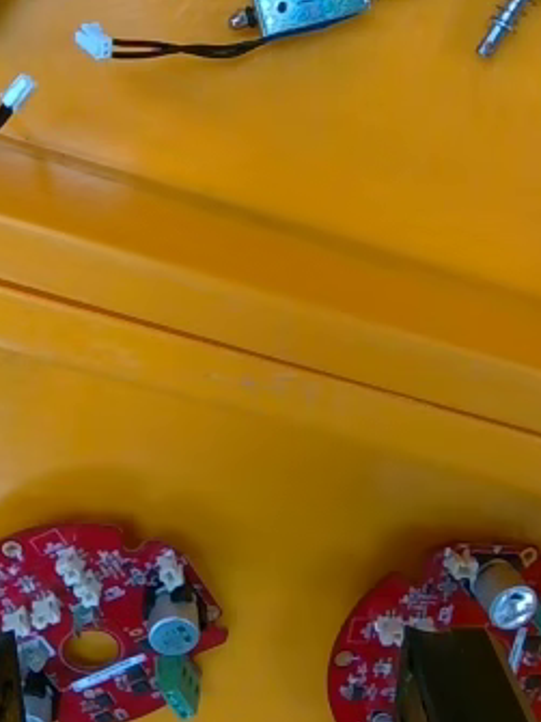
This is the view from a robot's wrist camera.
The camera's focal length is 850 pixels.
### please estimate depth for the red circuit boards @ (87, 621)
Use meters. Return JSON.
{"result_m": 0.284}

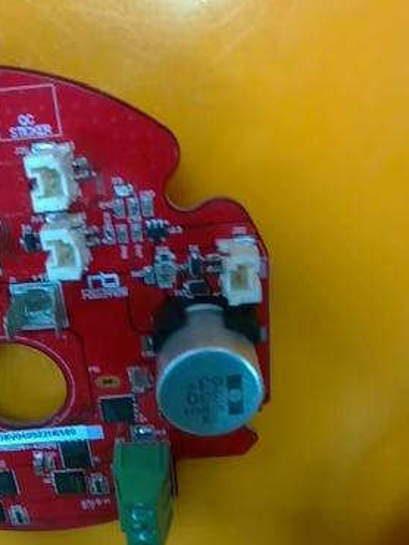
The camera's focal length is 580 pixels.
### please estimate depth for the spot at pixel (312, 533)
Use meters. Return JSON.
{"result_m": 0.121}

